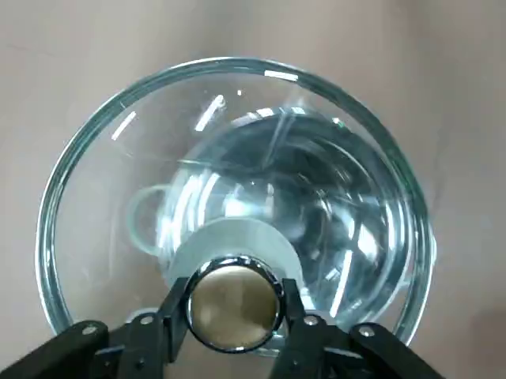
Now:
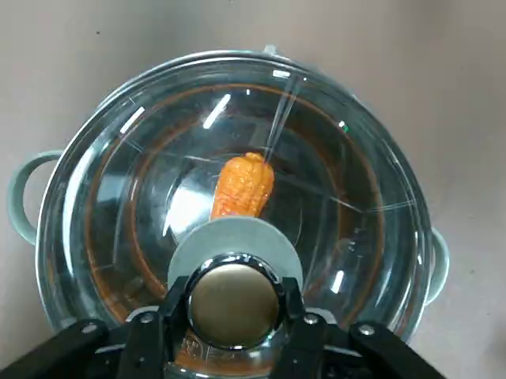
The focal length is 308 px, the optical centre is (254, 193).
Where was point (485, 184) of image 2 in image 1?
[471, 179]
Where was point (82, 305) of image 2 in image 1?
hidden
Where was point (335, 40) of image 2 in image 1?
[344, 71]
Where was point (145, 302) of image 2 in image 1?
hidden
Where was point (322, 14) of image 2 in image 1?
[333, 51]
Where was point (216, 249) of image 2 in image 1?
moved
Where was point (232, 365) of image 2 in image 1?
hidden
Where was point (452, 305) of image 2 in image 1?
[447, 277]
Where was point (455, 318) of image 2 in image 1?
[450, 288]
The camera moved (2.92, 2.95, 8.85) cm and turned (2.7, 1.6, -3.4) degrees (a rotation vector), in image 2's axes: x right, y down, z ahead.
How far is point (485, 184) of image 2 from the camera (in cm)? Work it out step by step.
In image 1: (471, 179)
Lens distortion: small
Corrected for the turn = (471, 179) rotated by (-2.7, -1.6, 3.4) degrees = (458, 206)
Parallax in x = 458 - 485 = -27 px
Pixels from centre = 458 - 254 = 204 px
Depth = (focal length · move right - pixels from centre · move ahead) / parallax = (308 · 2.92 - 204 · 8.85) / (-27) = (899.36 - 1805.4) / (-27) = -906.04 / (-27) = 33.6 cm
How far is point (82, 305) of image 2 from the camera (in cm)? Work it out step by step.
In image 1: hidden, so can't triangulate
Depth by eye ≈ 19.3 cm
